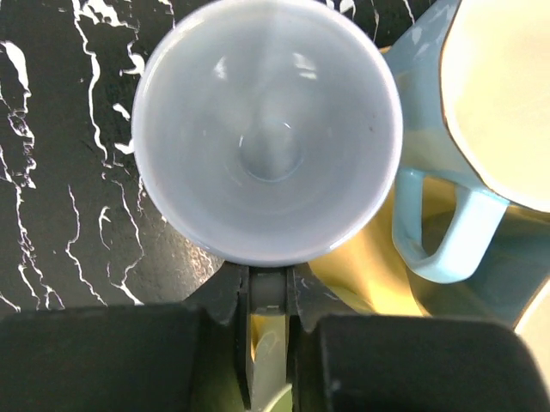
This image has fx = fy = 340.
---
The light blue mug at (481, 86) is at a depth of 9.4cm.
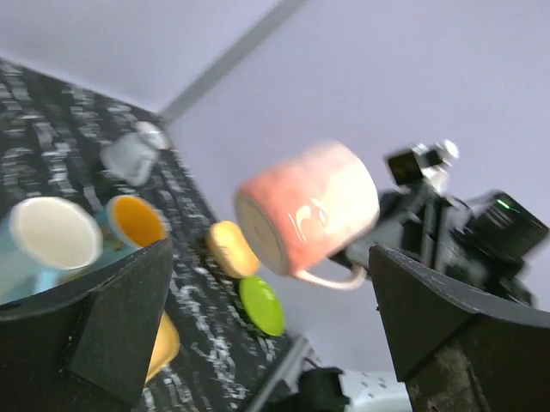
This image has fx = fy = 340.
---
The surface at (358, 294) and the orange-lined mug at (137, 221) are 57.9cm apart.
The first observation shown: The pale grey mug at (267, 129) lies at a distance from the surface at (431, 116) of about 6.6cm.
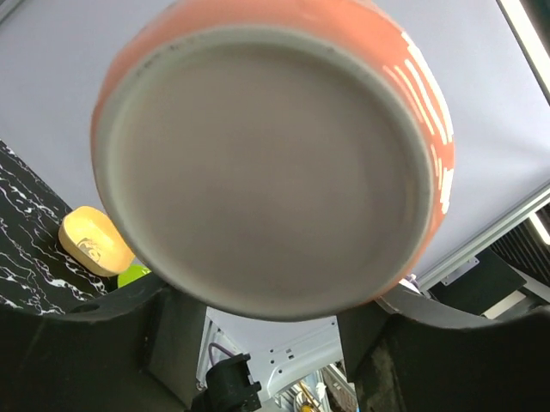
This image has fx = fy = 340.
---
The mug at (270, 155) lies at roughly 7.5cm from the camera.
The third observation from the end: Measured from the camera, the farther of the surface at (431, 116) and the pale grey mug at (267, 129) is the pale grey mug at (267, 129).
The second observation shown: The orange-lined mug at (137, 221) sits 45.5cm from the camera.
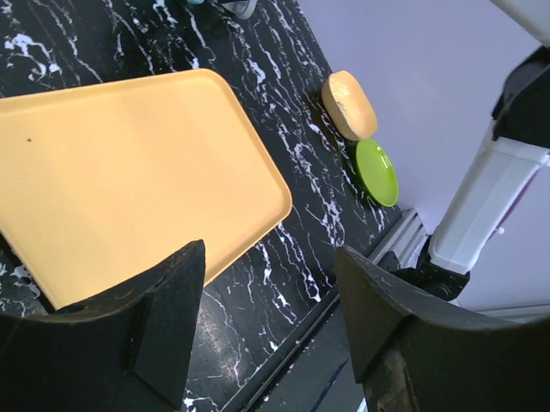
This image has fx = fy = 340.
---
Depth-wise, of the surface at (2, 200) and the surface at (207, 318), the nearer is the surface at (2, 200).
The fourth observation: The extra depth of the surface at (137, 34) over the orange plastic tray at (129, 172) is 6.4cm.
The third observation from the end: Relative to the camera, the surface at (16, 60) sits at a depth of 59.1cm.
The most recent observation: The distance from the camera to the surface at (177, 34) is 43.4cm.
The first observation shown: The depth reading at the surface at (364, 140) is 11.6cm.
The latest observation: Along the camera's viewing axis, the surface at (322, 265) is 49.2cm out.
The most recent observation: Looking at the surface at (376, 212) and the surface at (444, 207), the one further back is the surface at (444, 207).
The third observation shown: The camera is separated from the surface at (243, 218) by 8.2cm.
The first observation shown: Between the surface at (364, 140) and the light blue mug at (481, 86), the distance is 3.7cm.
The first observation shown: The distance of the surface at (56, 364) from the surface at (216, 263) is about 18.8cm.
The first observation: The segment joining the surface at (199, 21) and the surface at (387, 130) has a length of 6.8cm.
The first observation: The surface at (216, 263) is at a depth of 21.6cm.
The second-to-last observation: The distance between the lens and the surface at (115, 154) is 7.3cm.
